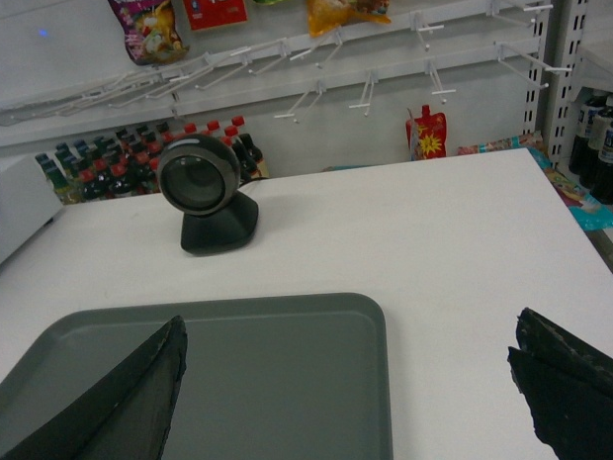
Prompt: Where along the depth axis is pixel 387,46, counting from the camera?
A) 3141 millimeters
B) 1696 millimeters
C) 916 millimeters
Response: C

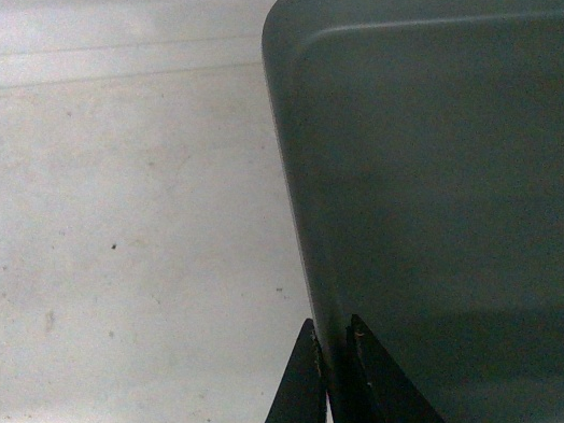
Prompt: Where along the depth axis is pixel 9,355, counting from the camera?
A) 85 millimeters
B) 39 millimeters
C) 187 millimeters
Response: C

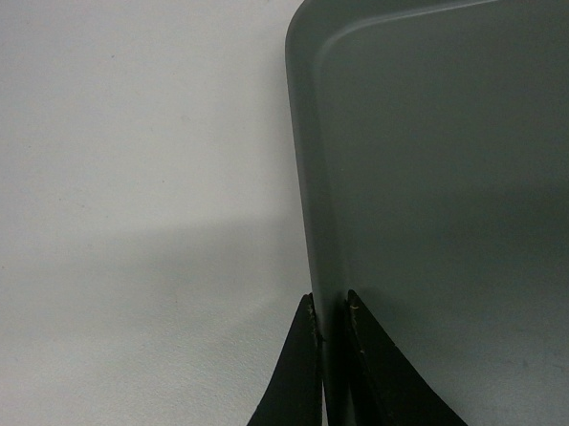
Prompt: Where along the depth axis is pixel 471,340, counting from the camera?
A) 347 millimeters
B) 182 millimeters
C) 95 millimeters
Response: C

